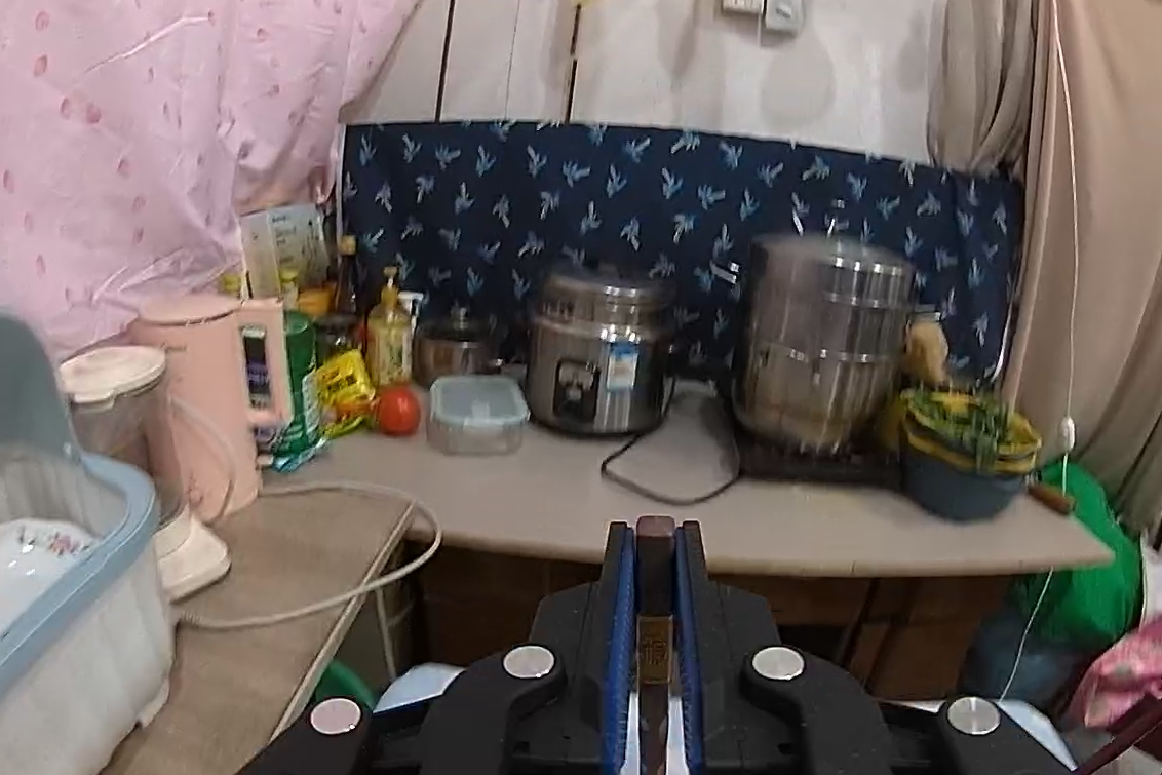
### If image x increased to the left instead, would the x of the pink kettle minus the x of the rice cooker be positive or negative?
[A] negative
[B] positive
B

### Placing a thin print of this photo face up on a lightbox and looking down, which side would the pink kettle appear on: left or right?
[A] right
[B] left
B

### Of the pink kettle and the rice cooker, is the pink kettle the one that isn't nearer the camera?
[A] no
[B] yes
A

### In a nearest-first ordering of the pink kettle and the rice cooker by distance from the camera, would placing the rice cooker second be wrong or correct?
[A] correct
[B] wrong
A

